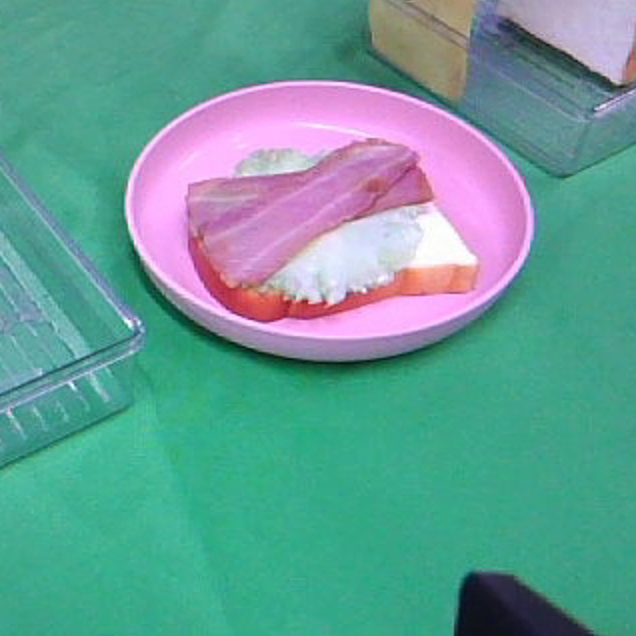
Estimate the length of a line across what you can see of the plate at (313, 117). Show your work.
Real size ≈ 20.8 cm
Edge pixels: (127, 220), (533, 220)
Apparent size = 533 − 127 = 406 px
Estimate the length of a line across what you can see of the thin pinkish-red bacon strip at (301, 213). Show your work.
Real size ≈ 12.9 cm
Edge pixels: (193, 242), (427, 181)
Apparent size = √((427 − 193)² + (242 − 181)²) = 242 px
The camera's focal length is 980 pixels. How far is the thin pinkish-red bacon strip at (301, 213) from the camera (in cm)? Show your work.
Depth = focal length × real size / apparent size = 980 × 12.9 / 242 = 52.2 cm
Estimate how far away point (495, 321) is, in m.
0.500
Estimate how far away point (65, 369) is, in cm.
42.1
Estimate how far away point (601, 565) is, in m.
0.408
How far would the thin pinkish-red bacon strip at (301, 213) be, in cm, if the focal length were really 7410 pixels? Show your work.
Depth = focal length × real size / apparent size = 7410 × 12.9 / 242 = 395.0 cm
